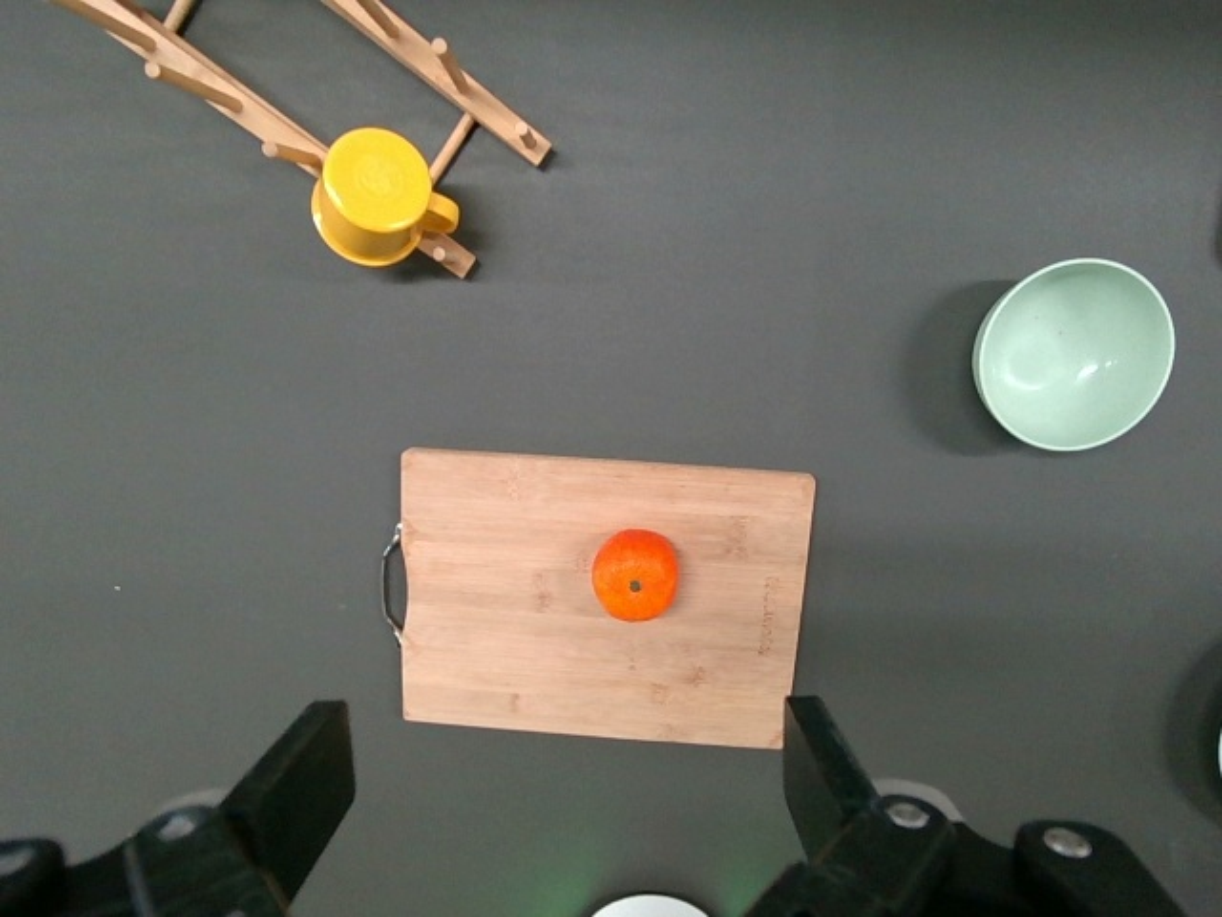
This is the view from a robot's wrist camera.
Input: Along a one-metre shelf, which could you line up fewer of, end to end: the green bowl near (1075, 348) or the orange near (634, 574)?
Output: the green bowl
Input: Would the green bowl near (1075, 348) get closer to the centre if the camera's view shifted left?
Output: no
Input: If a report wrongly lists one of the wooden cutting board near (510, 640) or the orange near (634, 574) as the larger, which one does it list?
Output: the orange
